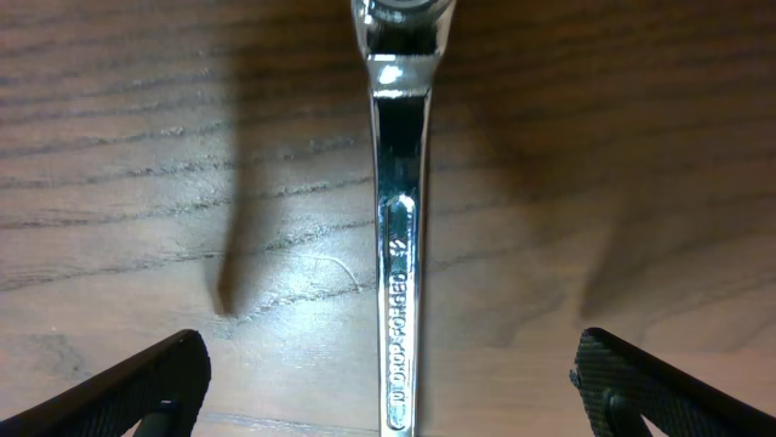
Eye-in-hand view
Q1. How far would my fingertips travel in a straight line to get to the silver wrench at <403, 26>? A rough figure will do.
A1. Looks like 7 cm.

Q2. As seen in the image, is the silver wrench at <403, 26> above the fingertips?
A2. Yes.

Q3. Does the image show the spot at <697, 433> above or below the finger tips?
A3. In the image, the spot at <697, 433> is below the finger tips.

